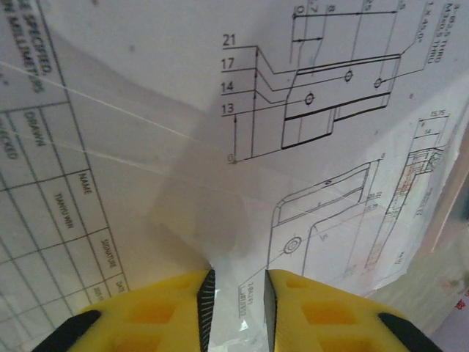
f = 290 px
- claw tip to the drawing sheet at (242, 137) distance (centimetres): 5
